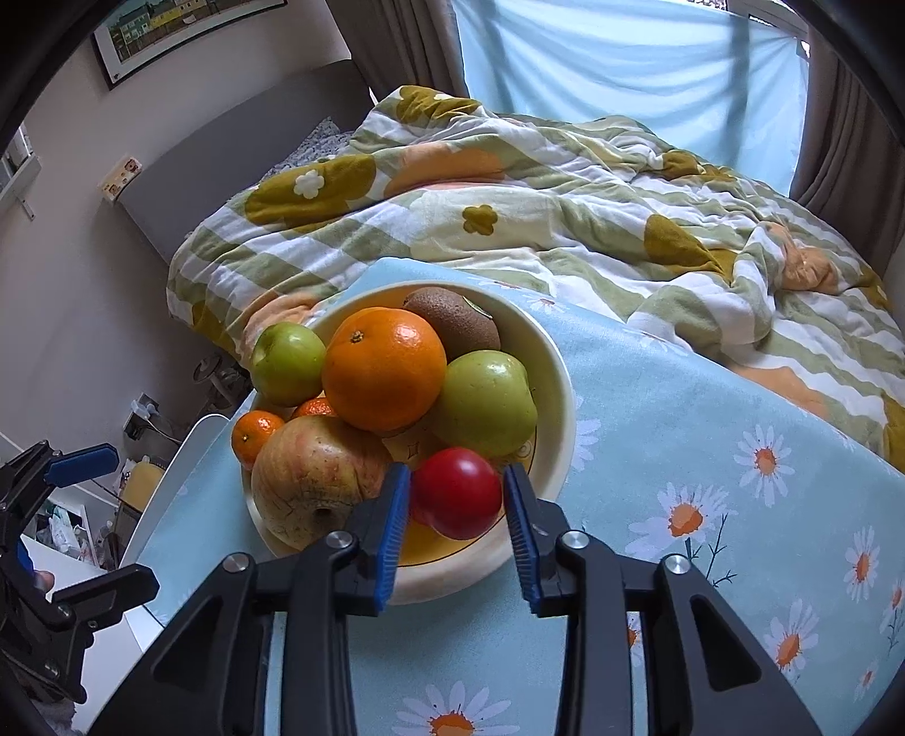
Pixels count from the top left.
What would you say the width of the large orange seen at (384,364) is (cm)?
5.2

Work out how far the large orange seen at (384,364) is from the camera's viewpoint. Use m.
0.135

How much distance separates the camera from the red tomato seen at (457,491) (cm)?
10.2

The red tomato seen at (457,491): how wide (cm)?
3.0

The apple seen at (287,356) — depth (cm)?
18.0

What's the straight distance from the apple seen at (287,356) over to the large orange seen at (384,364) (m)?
0.081

